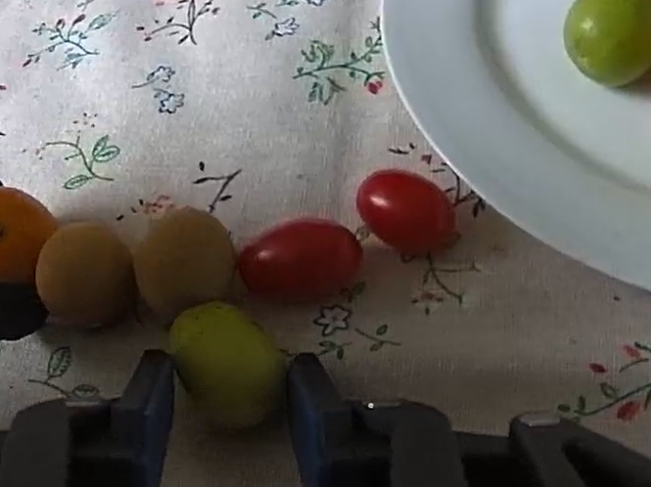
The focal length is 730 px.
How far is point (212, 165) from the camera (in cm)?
22.2
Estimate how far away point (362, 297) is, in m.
0.182
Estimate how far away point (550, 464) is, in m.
0.075
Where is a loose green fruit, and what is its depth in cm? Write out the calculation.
Location: (227, 363)
Edge pixels: (185, 310), (270, 416)
Size in the image = √((270 - 185)² + (416 - 310)²) = 136 px
Real size ≈ 2.8 cm
Distance from the camera = focal length × real size / size in the image = 730 × 2.8 / 136 = 15.0 cm
